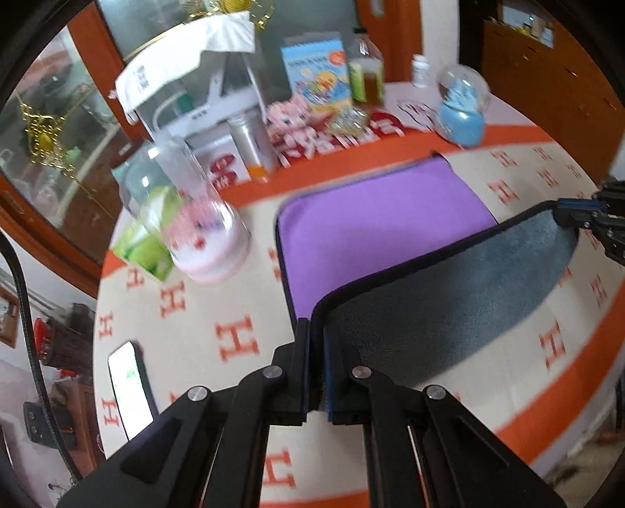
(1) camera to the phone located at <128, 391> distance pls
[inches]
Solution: 8.7 in.
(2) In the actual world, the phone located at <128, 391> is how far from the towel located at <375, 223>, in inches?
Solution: 15.6 in.
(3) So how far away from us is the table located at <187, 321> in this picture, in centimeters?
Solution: 26.9 cm.
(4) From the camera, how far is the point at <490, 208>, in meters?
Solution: 0.268 m.
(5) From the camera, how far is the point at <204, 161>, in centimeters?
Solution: 45.4 cm.
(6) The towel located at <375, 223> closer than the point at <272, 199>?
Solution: Yes.
